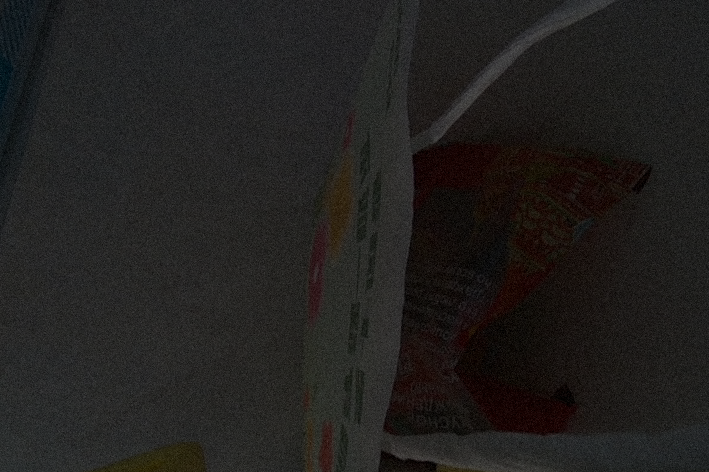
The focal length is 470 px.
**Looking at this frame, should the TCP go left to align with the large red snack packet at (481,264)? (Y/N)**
N.

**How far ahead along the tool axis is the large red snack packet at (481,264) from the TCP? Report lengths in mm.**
In the gripper's forward direction, the gap from the tips to the large red snack packet at (481,264) measures 136 mm.

